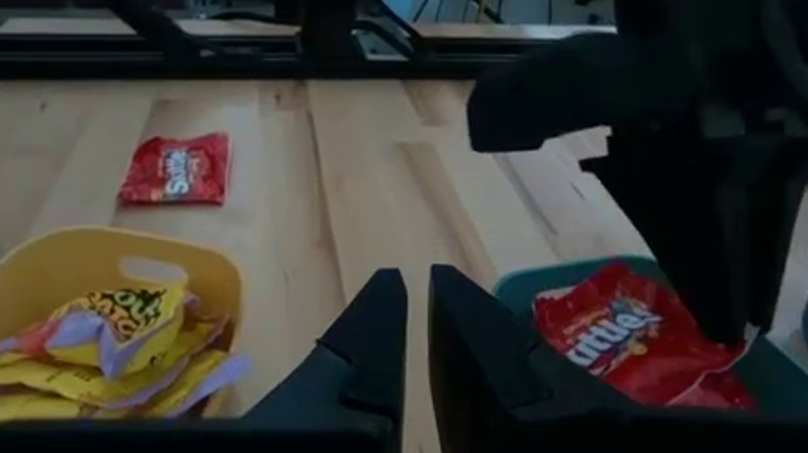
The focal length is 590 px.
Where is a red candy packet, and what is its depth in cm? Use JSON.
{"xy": [179, 170], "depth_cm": 41.1}
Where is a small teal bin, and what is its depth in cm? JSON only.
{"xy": [781, 384], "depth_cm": 22.6}
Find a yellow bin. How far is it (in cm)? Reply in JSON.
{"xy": [66, 266], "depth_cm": 26.4}
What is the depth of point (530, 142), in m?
0.178
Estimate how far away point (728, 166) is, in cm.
18.8
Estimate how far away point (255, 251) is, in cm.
35.2
